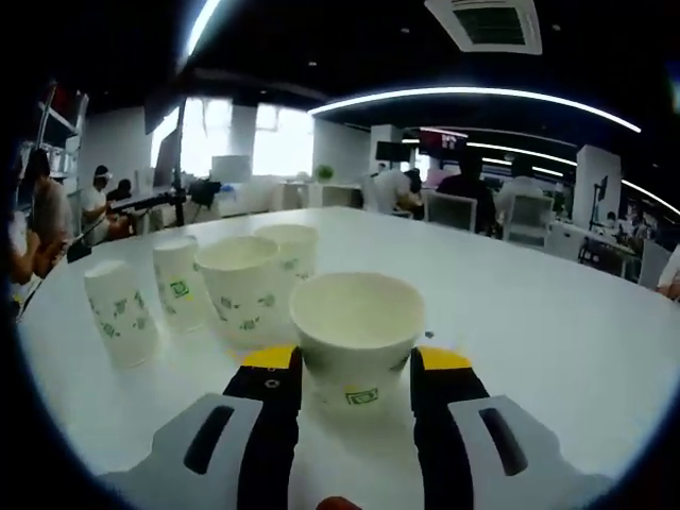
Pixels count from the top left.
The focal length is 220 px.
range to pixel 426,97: 362.7 cm.
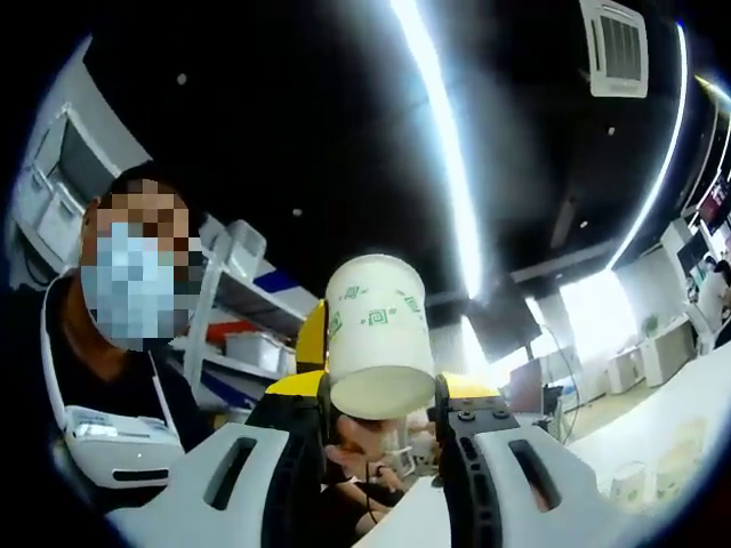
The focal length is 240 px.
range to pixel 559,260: 348.8 cm.
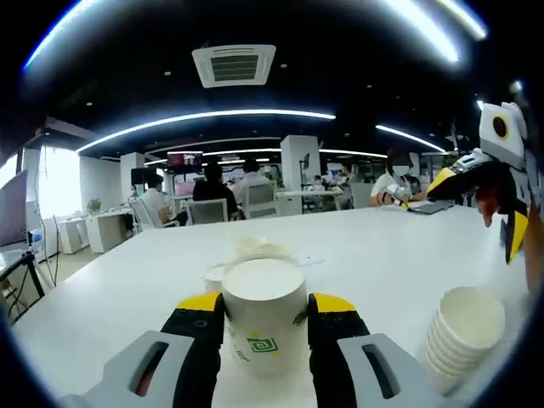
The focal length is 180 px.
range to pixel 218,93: 257.8 cm.
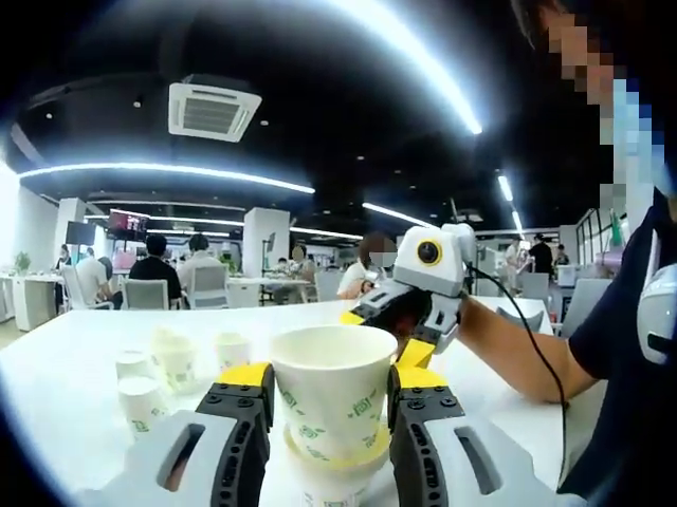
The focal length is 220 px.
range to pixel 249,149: 275.6 cm.
